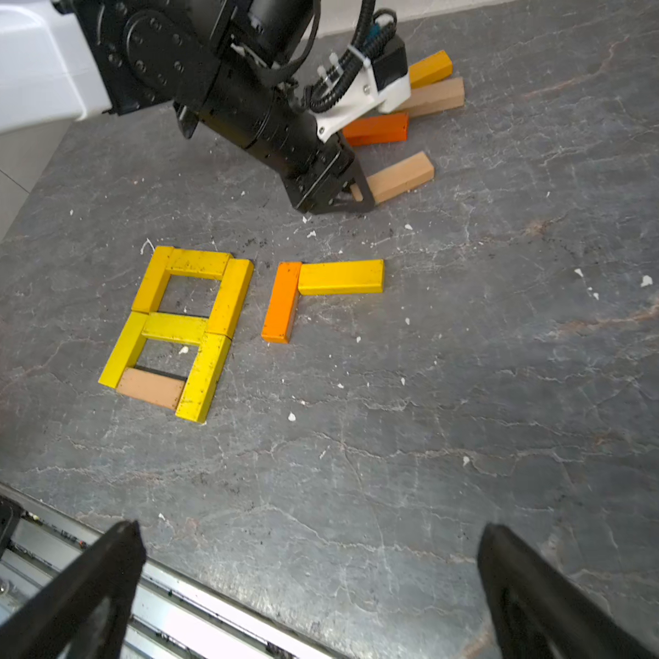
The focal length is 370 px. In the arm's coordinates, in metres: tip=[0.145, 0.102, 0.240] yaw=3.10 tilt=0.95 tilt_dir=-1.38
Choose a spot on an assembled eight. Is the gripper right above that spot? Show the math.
Assembled eight: pixel (176, 328)
Where the gripper would land: (404, 529)
Offset right in the image ~ -0.240 m
Offset up in the image ~ 0.191 m
Image right, in the arm's axes = (cos(yaw), sin(yaw)) = (cos(3.10), sin(3.10)) = (-0.999, 0.042)
Image up, in the arm's axes = (-sin(yaw), cos(yaw)) = (-0.042, -0.999)
Move = offset right * image right + offset up * image up = -0.240 * (-0.999, 0.042) + 0.191 * (-0.042, -0.999) = (0.232, -0.201) m
New position = tip + move = (0.145, 0.102) + (0.232, -0.201) = (0.377, -0.099) m
Length of the move = sqrt(0.232**2 + (-0.201)**2) = 0.307 m
Lined up (within 0.02 m)? 0.307 >= 0.02, so no
